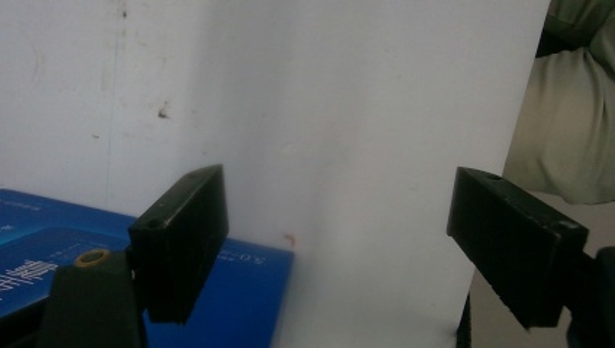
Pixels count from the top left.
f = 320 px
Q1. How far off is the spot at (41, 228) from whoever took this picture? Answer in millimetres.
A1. 202 millimetres

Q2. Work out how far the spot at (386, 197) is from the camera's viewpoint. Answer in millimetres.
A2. 235 millimetres

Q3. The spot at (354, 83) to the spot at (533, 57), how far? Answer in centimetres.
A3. 12.4 centimetres

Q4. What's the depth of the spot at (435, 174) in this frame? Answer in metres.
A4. 0.231 metres

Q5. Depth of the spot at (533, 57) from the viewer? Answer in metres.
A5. 0.216 metres

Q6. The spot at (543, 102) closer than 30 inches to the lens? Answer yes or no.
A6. yes

